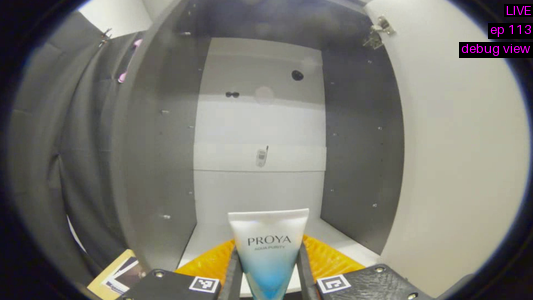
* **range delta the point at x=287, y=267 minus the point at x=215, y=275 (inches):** 1.1
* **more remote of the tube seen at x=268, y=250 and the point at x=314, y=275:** tube seen at x=268, y=250
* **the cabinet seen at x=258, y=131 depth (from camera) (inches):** 15.1
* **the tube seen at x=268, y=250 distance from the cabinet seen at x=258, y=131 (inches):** 12.1
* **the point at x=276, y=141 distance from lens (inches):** 15.4
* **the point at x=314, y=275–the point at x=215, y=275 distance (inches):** 2.2
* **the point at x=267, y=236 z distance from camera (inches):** 4.2
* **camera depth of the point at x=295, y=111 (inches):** 15.9
